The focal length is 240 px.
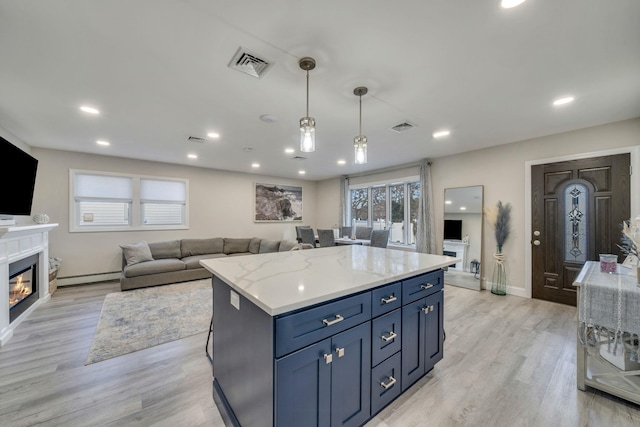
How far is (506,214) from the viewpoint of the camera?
13.4ft

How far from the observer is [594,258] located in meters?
3.33

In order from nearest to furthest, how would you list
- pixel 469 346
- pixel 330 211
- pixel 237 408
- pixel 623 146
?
pixel 237 408
pixel 469 346
pixel 623 146
pixel 330 211

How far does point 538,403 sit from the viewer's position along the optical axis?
1.75 meters

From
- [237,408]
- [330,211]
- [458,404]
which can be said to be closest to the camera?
[237,408]

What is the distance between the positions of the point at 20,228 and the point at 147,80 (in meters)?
2.41

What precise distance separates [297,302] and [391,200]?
5532 millimetres

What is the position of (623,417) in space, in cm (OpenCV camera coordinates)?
(202, 136, 162)

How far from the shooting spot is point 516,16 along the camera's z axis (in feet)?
4.90

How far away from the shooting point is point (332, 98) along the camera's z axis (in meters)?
2.51

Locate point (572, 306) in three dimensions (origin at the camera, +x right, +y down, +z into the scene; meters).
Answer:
(3.66, 1.35, 3.53)

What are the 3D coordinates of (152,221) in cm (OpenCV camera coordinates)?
(-374, 18, 543)

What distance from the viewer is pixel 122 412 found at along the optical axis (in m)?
1.67

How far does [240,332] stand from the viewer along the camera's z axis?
1411 mm

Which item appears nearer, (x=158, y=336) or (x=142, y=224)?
(x=158, y=336)

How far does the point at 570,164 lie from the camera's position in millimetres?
3514

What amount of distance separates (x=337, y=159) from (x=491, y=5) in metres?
3.84

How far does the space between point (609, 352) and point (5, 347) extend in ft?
17.7

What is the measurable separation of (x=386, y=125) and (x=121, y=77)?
2885 millimetres

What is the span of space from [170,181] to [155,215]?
83 cm

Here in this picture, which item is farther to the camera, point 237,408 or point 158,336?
point 158,336

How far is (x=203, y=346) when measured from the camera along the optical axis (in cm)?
252
